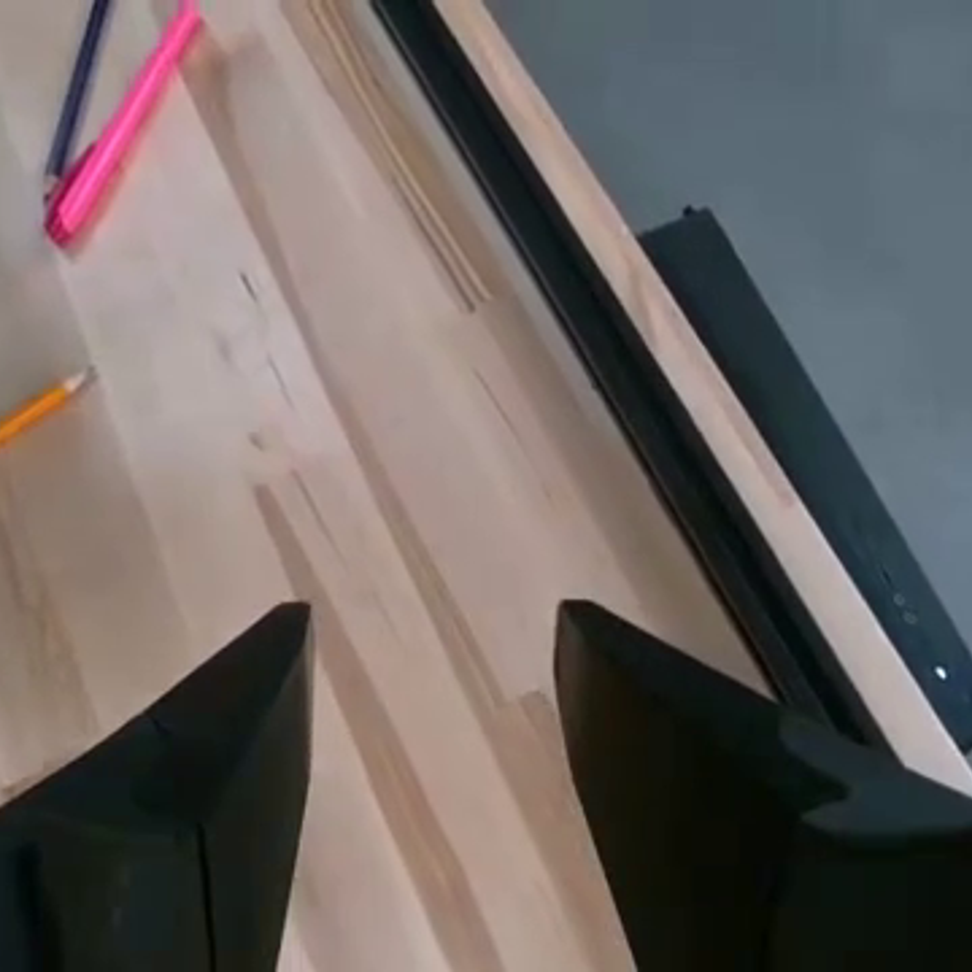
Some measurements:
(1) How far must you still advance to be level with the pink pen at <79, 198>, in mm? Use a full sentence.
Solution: The axial distance from the jaws to the pink pen at <79, 198> is 330 mm.
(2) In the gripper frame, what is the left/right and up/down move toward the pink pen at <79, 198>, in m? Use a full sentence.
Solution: To center the pink pen at <79, 198> on the tool axis, the gripper moves 0.142 m to the left and 0.038 m up.
